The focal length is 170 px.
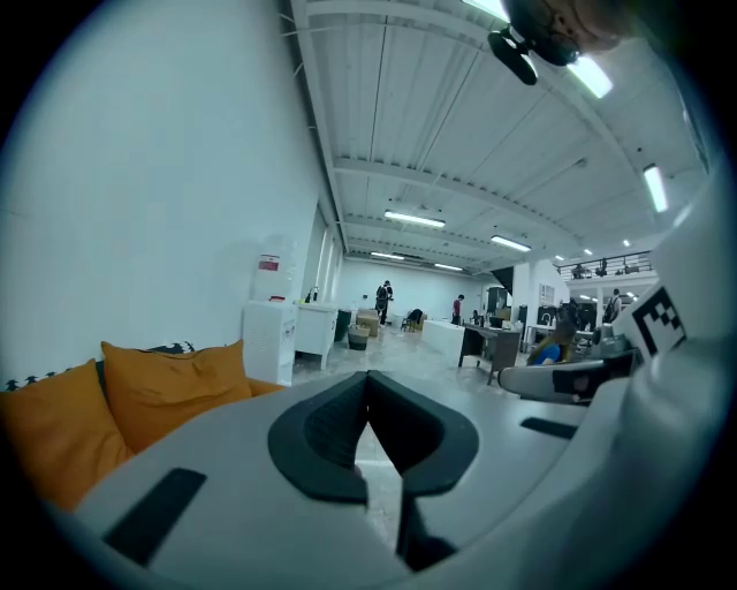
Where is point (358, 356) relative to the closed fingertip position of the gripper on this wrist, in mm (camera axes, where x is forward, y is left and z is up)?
(2366, 191, -894)

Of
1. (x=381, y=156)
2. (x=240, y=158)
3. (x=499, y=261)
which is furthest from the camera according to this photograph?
(x=499, y=261)

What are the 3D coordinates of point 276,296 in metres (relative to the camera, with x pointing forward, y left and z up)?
(1.053, 0.618, -0.024)

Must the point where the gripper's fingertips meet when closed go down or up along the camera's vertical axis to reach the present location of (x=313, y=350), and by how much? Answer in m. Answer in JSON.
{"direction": "down", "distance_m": 0.617}

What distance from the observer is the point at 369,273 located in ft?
13.594

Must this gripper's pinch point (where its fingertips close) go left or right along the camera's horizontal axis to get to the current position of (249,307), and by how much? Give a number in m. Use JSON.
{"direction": "left", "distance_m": 0.784}

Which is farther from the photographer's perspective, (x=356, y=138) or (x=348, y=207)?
(x=348, y=207)

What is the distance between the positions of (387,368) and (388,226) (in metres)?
2.695

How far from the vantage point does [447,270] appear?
4.187 metres

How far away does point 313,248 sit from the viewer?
2.733 metres

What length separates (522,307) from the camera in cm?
358.7

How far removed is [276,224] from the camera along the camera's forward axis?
1257mm

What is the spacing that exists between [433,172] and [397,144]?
2.044 feet

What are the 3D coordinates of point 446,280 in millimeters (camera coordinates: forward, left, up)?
(4173, -1906, 316)

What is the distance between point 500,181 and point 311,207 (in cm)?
251.2

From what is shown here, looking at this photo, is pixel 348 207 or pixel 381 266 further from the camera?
pixel 381 266

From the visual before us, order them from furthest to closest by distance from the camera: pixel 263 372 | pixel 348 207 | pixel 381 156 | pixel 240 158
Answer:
pixel 348 207 > pixel 381 156 > pixel 263 372 > pixel 240 158

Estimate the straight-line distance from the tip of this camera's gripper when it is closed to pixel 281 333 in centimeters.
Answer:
107.2

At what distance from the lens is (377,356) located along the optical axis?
258.4 centimetres

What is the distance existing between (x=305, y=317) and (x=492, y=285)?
15.405ft

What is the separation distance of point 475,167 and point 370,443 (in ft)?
9.753

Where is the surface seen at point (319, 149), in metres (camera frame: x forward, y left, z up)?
(1.725, 0.636, 1.779)

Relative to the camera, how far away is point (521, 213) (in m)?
2.009

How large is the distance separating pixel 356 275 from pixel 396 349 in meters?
1.983

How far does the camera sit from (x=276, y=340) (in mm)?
975

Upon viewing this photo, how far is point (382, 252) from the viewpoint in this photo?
158.45 inches

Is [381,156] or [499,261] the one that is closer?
[381,156]
